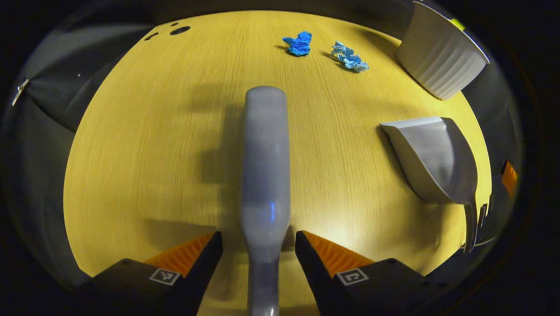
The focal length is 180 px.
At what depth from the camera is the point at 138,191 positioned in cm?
14.1

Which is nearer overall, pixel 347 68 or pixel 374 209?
pixel 374 209

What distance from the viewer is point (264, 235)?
0.343ft

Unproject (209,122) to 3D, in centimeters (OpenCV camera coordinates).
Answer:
(-7.8, -4.6, 17.8)

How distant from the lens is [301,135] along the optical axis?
0.620ft

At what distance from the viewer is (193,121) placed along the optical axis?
0.176 metres

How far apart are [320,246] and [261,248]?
0.147 feet

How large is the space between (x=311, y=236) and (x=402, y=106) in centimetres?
27.1

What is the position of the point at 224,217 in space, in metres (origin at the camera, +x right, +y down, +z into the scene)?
(-0.051, 0.064, 0.149)

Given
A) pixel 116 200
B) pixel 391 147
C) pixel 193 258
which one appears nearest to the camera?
pixel 193 258

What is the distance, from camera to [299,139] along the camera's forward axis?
0.187 metres

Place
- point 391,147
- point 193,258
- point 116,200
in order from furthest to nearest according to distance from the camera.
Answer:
point 391,147 → point 116,200 → point 193,258

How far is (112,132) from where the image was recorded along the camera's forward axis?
15.6 centimetres

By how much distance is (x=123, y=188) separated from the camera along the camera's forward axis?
5.41 inches

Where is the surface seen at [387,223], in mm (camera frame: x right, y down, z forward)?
(133, 88, 168)

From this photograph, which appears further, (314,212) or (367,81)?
(367,81)

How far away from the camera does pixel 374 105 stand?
0.220m

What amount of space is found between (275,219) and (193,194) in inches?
3.63

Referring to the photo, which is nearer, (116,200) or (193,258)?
(193,258)

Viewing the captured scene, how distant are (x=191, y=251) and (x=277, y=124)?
12.5 centimetres

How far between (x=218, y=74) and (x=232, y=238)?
0.229 metres

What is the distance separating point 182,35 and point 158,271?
1.431 ft

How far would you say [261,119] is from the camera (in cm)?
12.7
